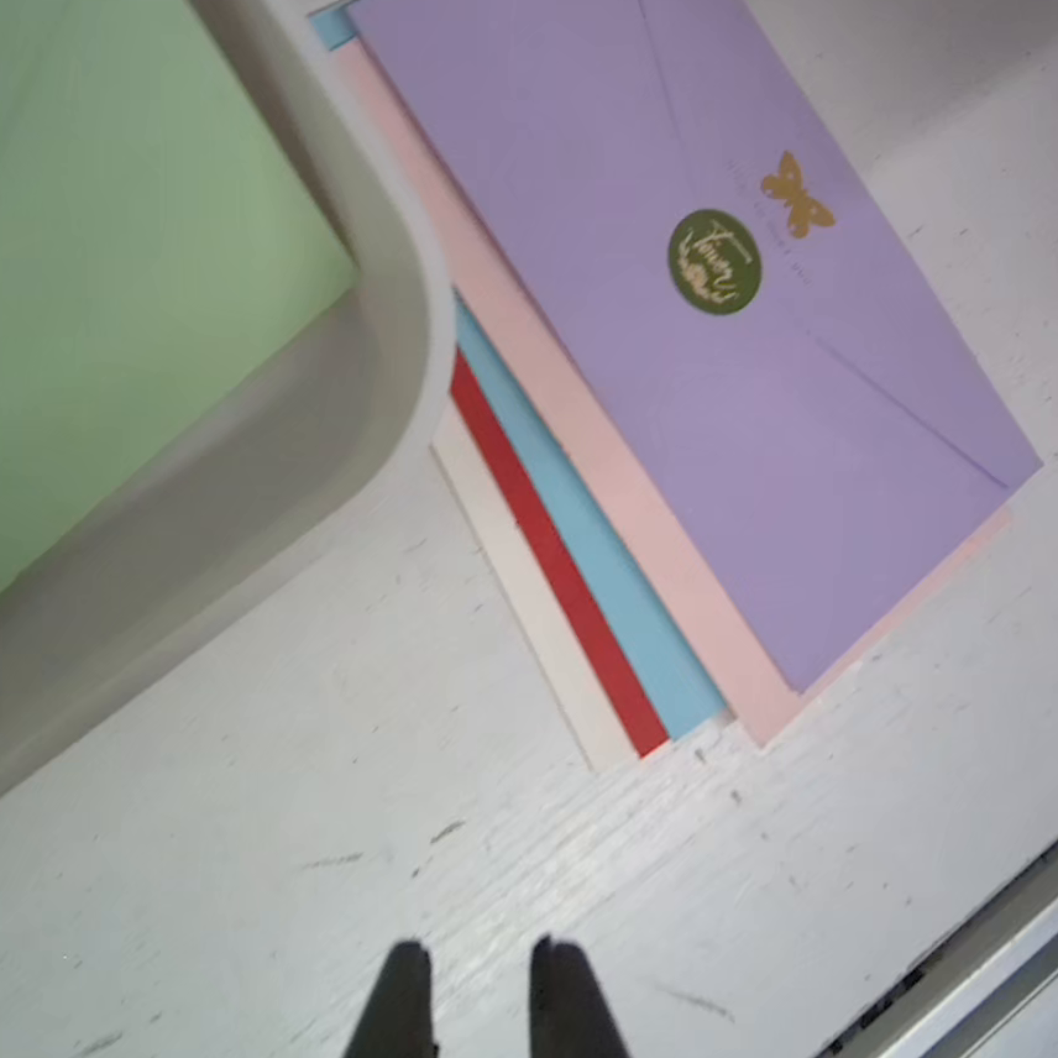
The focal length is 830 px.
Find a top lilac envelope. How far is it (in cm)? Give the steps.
Pixel: (694, 234)
Opposite edges: (568, 354), (851, 168)
Apparent size = √((851 - 568)² + (354 - 168)²) = 339 px
Physical size ≈ 10.8 cm
Depth = focal length × physical size / apparent size = 830 × 10.8 / 339 = 26.4 cm
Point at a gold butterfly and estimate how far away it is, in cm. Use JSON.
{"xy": [784, 188], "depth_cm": 25.9}
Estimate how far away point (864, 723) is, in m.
0.255
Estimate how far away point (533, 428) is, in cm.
24.5
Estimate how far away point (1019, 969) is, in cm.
25.9
